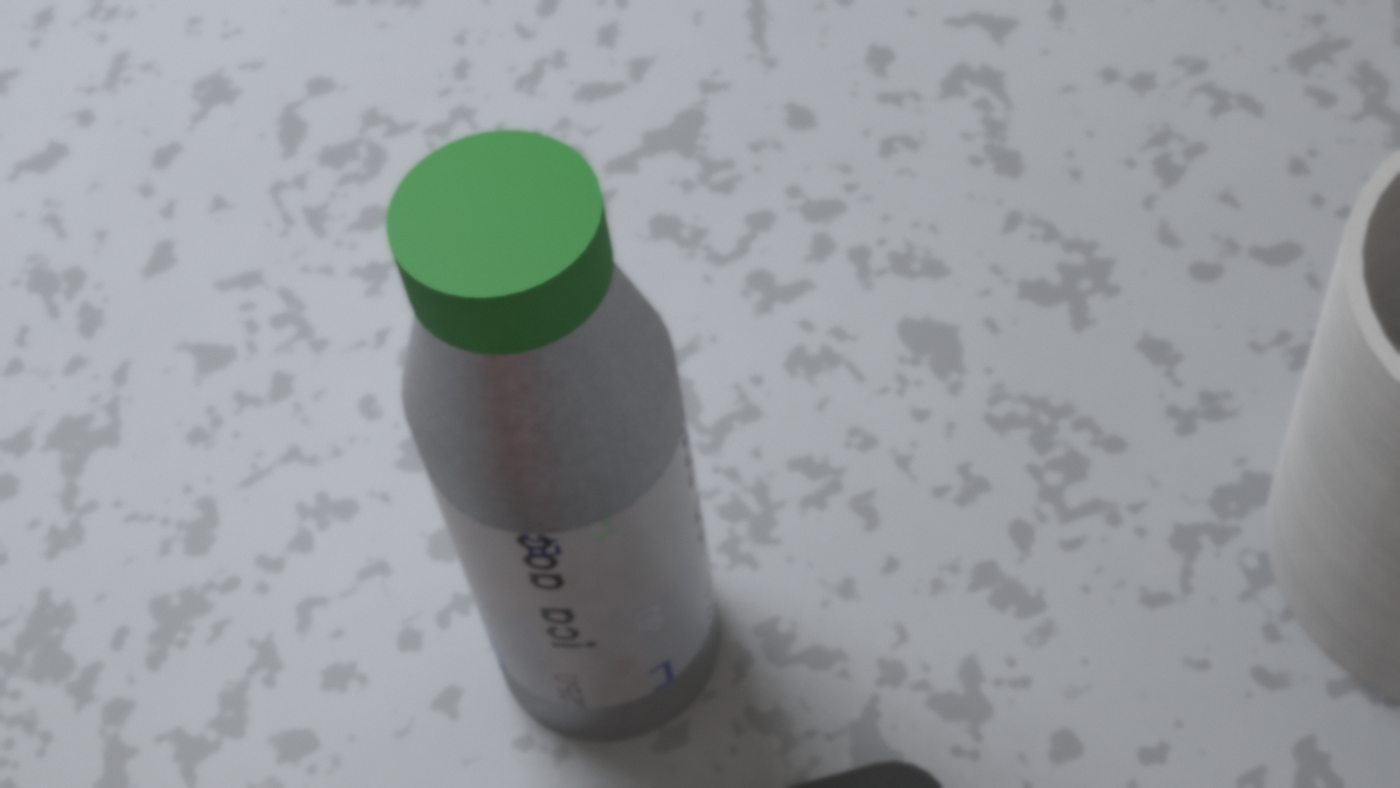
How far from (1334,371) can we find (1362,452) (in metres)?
0.014

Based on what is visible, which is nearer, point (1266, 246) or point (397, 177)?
point (1266, 246)

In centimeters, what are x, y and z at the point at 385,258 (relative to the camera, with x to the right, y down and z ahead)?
(-6.9, -3.0, 42.6)

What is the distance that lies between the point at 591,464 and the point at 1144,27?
0.223 meters

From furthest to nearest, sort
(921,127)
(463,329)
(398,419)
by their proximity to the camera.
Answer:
(921,127)
(398,419)
(463,329)

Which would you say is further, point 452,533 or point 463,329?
point 452,533

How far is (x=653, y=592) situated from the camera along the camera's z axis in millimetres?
319

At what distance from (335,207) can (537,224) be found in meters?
0.185

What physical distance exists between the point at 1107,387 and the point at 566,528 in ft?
0.468

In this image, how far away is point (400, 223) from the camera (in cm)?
26.5

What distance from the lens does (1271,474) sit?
37.5cm

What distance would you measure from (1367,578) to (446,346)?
16.2 cm

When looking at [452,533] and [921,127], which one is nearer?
[452,533]

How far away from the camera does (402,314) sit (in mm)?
417

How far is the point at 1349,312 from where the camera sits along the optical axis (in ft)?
0.979

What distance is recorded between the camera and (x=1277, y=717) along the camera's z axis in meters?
0.346

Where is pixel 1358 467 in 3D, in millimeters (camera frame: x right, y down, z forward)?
(106, 12, 311)

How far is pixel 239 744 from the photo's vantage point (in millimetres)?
362

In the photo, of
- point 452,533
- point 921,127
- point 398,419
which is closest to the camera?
point 452,533

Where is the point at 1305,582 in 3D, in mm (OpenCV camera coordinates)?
(109, 34, 347)

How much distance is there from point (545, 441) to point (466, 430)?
0.46 inches

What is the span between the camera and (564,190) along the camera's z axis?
265 mm

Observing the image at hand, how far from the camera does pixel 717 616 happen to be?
0.358 metres
